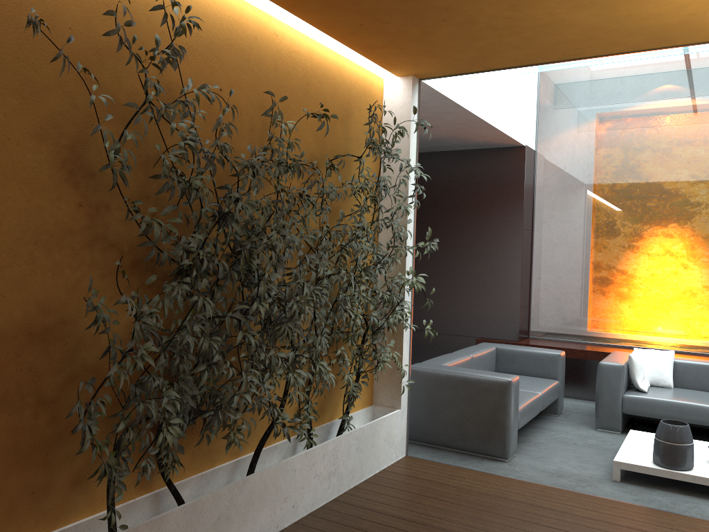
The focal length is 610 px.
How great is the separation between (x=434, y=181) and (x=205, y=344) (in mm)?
5864

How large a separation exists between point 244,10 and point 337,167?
1265 millimetres

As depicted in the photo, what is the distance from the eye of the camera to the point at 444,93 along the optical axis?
5.31 metres

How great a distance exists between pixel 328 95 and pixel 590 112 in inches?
181

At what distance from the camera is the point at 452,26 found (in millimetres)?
3734

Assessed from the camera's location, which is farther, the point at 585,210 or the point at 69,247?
the point at 585,210

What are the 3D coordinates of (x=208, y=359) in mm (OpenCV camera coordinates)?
(-740, 471, 3103)

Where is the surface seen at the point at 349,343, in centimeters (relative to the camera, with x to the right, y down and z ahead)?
(-4, 53, 416)

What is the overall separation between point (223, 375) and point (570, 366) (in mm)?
5195

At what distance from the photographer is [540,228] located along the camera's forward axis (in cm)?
787

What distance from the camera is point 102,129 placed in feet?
8.82

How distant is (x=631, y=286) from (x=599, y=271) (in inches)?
15.3

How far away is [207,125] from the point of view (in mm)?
3233

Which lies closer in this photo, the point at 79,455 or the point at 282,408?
the point at 79,455

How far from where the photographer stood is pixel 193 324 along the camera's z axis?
8.55 ft

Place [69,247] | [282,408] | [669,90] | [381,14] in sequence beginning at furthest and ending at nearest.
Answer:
[669,90]
[381,14]
[282,408]
[69,247]

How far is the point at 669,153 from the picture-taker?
7113mm

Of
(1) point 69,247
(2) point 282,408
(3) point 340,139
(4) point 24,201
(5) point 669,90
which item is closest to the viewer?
(4) point 24,201

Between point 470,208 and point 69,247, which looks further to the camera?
point 470,208

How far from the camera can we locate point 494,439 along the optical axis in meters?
4.87

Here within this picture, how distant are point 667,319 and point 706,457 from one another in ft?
9.10

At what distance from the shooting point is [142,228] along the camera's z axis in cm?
248

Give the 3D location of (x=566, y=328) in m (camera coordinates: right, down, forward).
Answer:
(2.65, 0.79, 7.70)
